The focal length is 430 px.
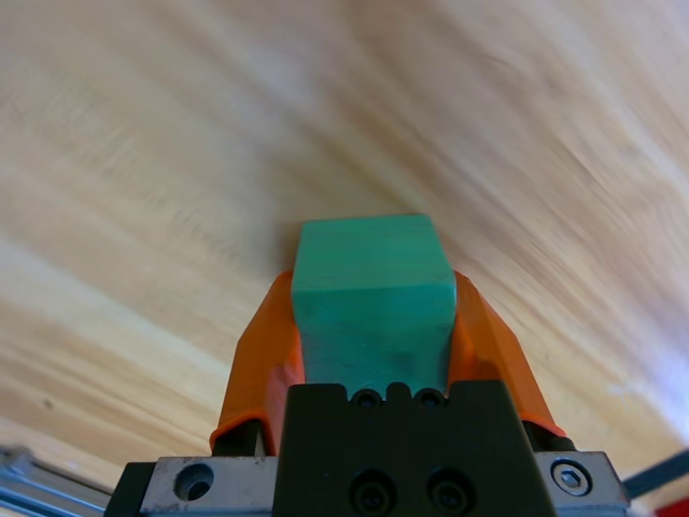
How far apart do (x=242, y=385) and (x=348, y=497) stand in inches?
1.69

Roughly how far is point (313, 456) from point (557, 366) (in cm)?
13.5

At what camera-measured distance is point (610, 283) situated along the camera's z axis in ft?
0.490

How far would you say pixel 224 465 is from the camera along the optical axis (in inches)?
3.15

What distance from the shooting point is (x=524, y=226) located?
0.452 feet

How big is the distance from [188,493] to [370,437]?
3.7 centimetres

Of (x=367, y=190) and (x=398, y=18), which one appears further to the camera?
(x=367, y=190)

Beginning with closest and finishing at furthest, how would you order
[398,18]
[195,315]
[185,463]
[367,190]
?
[185,463]
[398,18]
[367,190]
[195,315]

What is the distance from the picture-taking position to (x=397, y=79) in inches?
4.53

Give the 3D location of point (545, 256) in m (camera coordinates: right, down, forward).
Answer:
(0.069, -0.002, 0.144)

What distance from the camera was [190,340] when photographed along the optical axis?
16.3cm

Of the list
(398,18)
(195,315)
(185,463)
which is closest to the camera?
(185,463)

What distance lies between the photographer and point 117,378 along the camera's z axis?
17.3cm

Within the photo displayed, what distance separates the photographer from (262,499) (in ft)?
0.245

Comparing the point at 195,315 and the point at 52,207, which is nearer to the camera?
the point at 52,207

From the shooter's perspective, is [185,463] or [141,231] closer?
[185,463]

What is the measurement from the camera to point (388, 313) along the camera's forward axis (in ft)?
0.371

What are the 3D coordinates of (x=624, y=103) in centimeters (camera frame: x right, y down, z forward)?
(7.9, -4.5, 11.8)

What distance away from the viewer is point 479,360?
10.3 cm

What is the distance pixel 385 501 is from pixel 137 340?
0.424ft

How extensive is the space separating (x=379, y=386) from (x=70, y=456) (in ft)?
0.552

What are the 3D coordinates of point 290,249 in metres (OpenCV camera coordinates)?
(-0.018, -0.004, 0.142)

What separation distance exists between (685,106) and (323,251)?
0.362 feet
